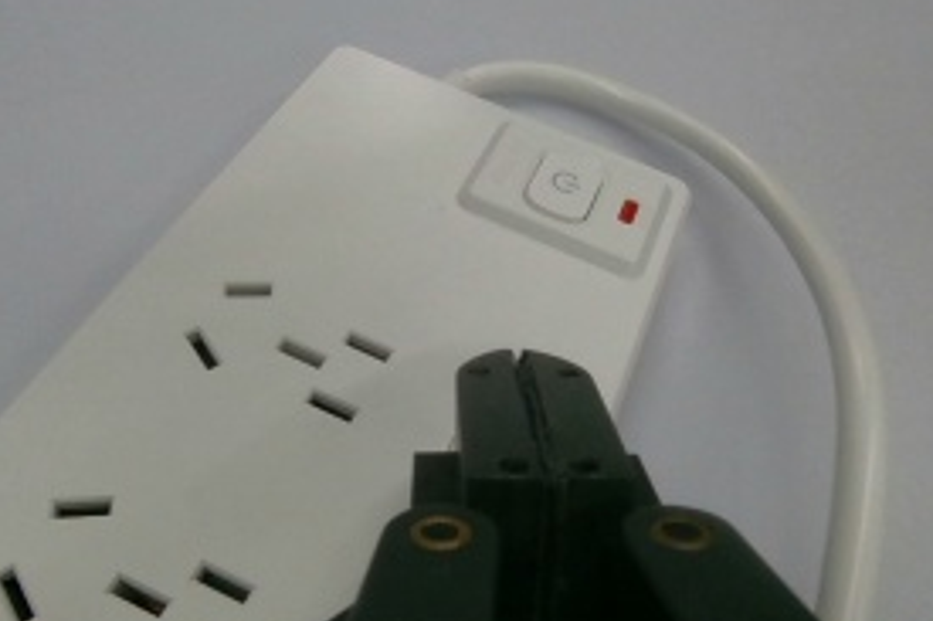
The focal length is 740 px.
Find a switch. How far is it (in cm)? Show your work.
Location: (564, 188)
Edge pixels: (536, 170), (594, 199)
Span in pixels = sqrt((594 - 536)**2 + (199 - 170)**2) = 65 px
Real span ~ 1.3 cm
Distance = focal length * real span / span in pixels = 740 * 1.3 / 65 = 14.8 cm
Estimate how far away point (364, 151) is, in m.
0.148
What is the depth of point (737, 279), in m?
0.176
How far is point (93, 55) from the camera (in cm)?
18.9
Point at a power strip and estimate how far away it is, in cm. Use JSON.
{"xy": [412, 235], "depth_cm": 13.8}
